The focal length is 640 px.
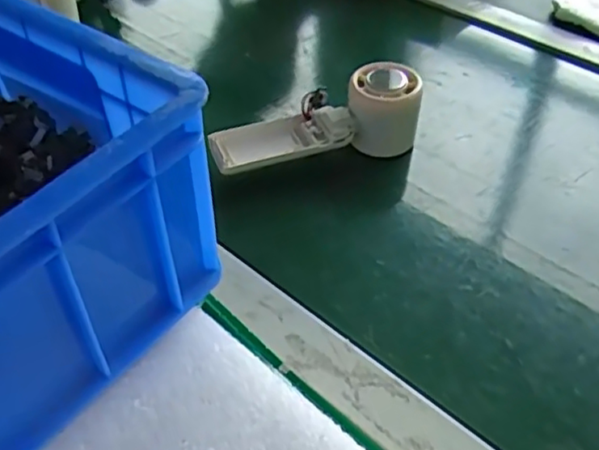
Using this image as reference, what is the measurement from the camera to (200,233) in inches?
13.41

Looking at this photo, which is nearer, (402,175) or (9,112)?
(9,112)

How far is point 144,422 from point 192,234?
0.097 m

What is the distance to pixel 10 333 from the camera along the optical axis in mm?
251

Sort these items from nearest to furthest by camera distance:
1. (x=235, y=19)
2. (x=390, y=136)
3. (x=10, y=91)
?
(x=10, y=91), (x=390, y=136), (x=235, y=19)

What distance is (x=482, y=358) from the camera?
37.3cm

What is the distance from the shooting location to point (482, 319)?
1.297 feet

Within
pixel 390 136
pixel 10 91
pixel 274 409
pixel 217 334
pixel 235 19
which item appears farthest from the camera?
pixel 235 19

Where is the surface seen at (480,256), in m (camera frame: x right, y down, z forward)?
(0.123, 0.022, 0.433)

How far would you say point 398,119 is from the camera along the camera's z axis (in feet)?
1.606

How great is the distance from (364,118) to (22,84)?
241mm

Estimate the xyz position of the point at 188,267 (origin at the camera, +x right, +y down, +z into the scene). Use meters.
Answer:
(-0.061, 0.024, 0.355)

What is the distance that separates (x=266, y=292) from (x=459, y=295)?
0.404 ft

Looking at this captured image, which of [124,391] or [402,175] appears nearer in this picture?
[124,391]

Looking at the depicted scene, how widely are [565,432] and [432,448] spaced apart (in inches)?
2.96

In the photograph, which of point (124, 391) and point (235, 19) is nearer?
point (124, 391)

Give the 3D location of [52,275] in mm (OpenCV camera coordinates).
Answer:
(-99, 20, 255)

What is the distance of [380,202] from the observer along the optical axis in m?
0.507

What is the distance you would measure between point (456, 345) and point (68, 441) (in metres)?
0.219

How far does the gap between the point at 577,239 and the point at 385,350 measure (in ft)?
0.563

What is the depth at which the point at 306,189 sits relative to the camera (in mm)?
523

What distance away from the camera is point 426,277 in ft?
1.385

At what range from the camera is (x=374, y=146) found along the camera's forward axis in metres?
0.508
